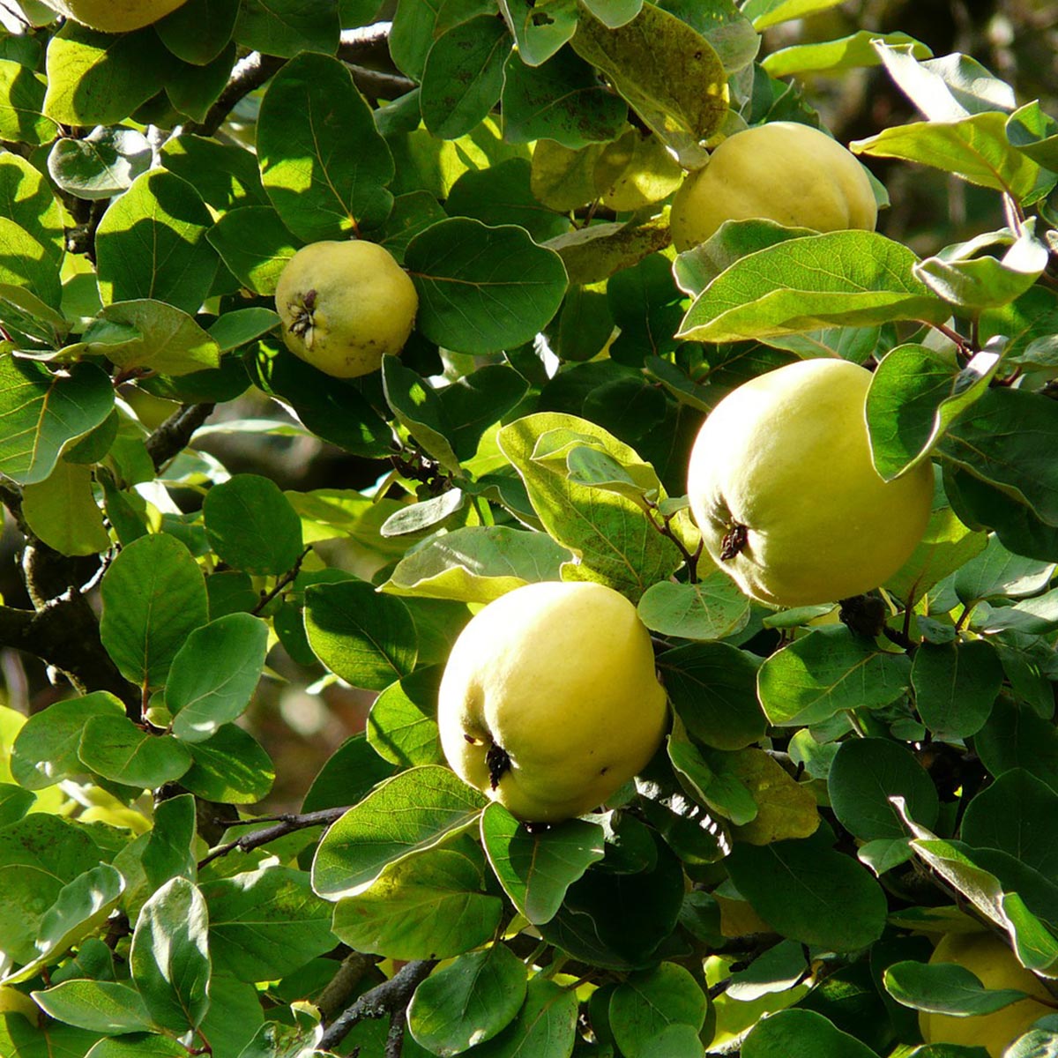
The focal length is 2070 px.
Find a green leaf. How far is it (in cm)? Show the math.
Position in the image: (813, 289)
Edges: (689, 308), (919, 280)
Apparent span = √((919 − 689)² + (308 − 280)²) = 232 px
True span ≈ 7.3 cm
Depth = focal length × true span ÷ apparent span = 2070 × 7.3 ÷ 232 = 65.1 cm
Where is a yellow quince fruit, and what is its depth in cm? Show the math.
Position in the image: (803, 488)
Edges: (746, 382), (858, 593)
Apparent span = √((858 − 746)² + (593 − 382)²) = 239 px
True span ≈ 7.6 cm
Depth = focal length × true span ÷ apparent span = 2070 × 7.6 ÷ 239 = 65.8 cm
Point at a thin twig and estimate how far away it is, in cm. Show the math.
Position in the image: (274, 831)
Edges: (199, 860), (347, 808)
Apparent span = √((347 − 199)² + (860 − 808)²) = 157 px
True span ≈ 6.3 cm
Depth = focal length × true span ÷ apparent span = 2070 × 6.3 ÷ 157 = 83.1 cm
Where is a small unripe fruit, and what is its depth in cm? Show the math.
Position in the image: (345, 306)
Edges: (279, 280), (411, 332)
Apparent span = √((411 − 279)² + (332 − 280)²) = 142 px
True span ≈ 5.8 cm
Depth = focal length × true span ÷ apparent span = 2070 × 5.8 ÷ 142 = 84.5 cm
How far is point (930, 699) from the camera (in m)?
0.74
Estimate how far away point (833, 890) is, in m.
0.76
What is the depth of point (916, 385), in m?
0.66
